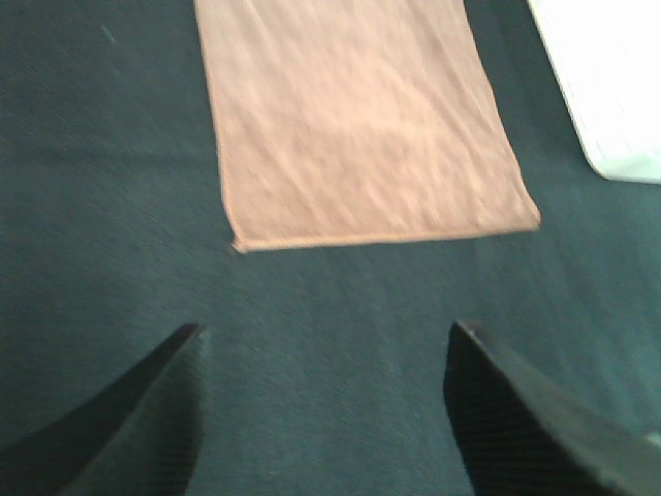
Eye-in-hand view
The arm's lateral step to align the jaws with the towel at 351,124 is 2.5 cm to the right.
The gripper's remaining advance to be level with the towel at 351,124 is 34.8 cm.
